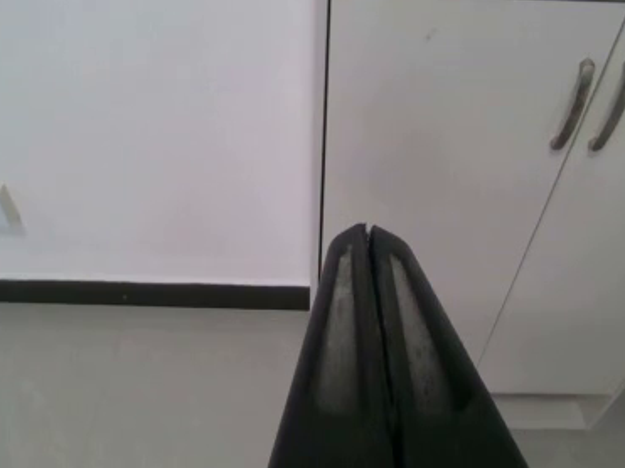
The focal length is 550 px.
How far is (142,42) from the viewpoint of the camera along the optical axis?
2.780ft

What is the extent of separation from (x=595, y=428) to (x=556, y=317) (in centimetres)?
44.1

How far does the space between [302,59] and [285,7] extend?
82 mm

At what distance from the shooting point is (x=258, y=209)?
1.067m

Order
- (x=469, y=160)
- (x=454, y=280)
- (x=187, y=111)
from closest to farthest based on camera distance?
(x=469, y=160), (x=454, y=280), (x=187, y=111)

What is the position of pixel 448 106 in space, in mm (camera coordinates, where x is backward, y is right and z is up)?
(-553, 136, 126)

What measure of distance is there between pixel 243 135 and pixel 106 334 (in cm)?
58.0

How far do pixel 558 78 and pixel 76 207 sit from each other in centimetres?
88.8

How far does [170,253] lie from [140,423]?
0.348 m

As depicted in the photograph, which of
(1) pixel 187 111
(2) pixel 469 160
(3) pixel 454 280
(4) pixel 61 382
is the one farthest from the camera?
(4) pixel 61 382

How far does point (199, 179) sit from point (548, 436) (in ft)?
2.798

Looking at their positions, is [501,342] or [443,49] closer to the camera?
[443,49]

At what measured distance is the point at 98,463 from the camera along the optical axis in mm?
1017

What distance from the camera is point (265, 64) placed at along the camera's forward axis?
860 mm

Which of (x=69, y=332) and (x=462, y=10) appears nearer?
(x=462, y=10)

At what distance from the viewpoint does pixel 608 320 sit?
81.3 cm

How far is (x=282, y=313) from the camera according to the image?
1254 mm

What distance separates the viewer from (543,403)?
1.089m

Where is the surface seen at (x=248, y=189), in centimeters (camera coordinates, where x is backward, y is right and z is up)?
(-103.4, -12.0, 8.2)

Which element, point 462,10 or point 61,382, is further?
point 61,382

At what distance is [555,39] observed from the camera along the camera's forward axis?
506mm

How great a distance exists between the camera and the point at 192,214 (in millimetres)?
1082

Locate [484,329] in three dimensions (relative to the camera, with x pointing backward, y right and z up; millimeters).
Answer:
(-837, 265, -147)
